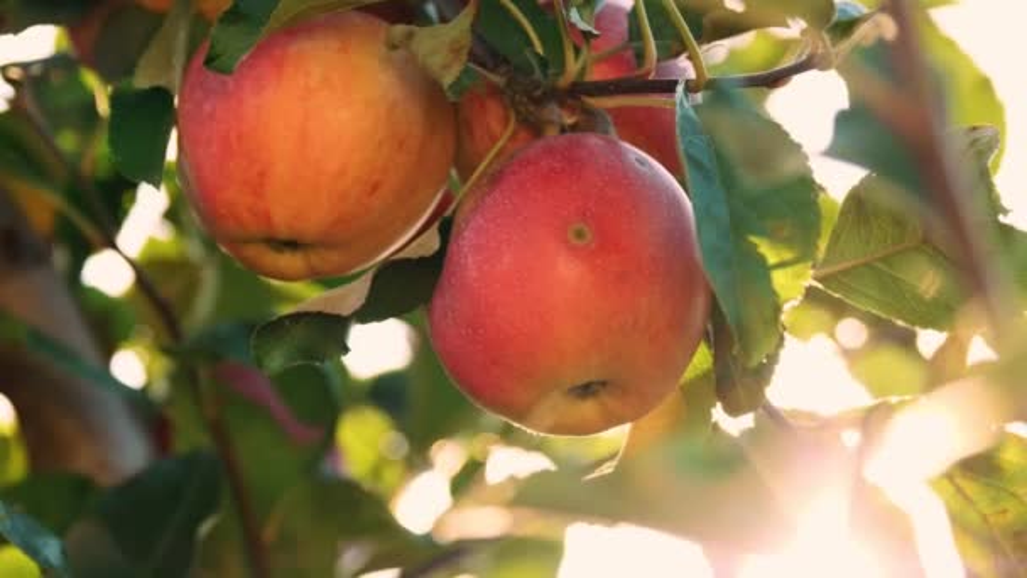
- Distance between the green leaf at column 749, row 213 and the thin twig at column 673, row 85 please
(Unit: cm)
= 8.1
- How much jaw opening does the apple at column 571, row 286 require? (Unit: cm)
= 7.3
